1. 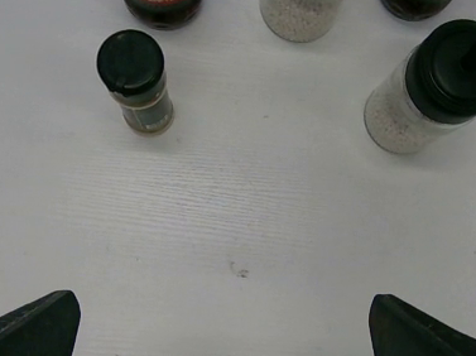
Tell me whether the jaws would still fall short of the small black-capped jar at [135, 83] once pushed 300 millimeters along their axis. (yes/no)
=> No.
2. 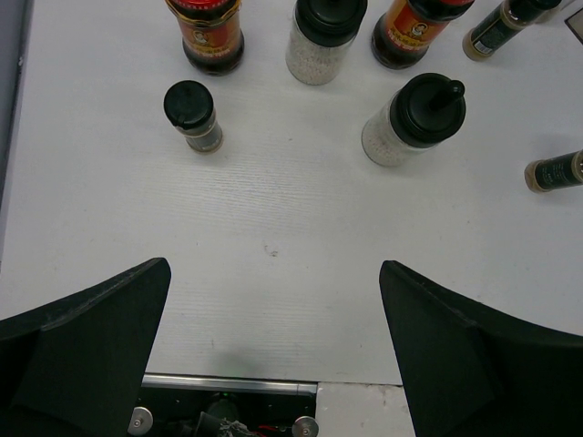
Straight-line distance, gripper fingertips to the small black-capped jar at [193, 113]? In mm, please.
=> 188 millimeters.
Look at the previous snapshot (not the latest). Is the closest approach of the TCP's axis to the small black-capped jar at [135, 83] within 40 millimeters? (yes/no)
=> No.
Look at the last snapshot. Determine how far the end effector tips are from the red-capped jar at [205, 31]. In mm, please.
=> 249 millimeters.
